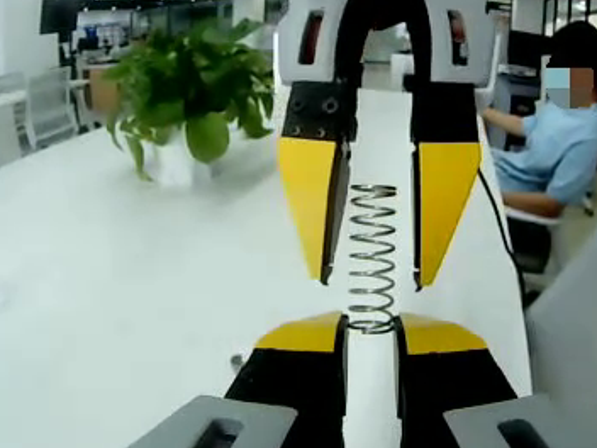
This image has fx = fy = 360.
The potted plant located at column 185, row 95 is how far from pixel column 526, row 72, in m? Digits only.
3.09
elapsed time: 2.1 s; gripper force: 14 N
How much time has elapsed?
The elapsed time is 2.1 s.
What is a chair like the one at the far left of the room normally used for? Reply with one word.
Sitting
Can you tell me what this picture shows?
Two black and yellow grippers are at a metal spring above a white table, with a potted plant and a seated person in an office behind.
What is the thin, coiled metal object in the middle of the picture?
It is a metal coil spring.
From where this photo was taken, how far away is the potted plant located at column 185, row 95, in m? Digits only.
0.54
